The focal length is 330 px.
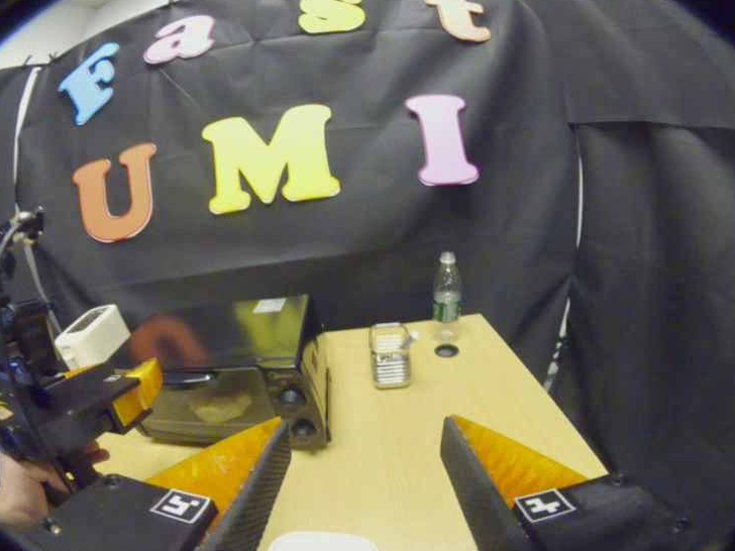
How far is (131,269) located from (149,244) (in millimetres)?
100

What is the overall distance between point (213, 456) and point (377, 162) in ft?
2.842

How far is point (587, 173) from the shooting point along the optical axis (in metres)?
0.838

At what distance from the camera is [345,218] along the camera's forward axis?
34.45 inches

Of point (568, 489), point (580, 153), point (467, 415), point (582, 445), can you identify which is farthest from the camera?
point (580, 153)

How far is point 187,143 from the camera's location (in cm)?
74.8

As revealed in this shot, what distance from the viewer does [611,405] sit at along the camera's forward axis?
759 mm

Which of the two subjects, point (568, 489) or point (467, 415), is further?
point (467, 415)

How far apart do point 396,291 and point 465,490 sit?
86.0cm

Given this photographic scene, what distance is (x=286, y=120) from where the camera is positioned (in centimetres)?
78.4

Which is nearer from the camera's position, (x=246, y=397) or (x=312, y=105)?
(x=246, y=397)

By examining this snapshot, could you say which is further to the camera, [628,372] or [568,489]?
[628,372]

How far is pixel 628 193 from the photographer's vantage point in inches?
26.71

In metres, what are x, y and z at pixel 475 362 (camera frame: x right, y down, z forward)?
(0.229, 0.207, 0.641)

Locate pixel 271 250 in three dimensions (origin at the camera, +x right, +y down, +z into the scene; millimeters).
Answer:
(-266, -80, 871)

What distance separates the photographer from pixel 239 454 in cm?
9.9

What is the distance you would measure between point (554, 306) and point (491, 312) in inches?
11.08

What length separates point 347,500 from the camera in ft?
1.128

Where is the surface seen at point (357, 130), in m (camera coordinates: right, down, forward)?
(-0.025, -0.456, 0.818)

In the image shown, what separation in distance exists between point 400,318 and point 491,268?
33.5 cm

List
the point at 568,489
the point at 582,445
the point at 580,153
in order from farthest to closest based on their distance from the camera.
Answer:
the point at 580,153 > the point at 582,445 > the point at 568,489

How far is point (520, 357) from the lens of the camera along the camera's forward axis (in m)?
1.101

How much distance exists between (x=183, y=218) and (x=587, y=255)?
4.152 ft
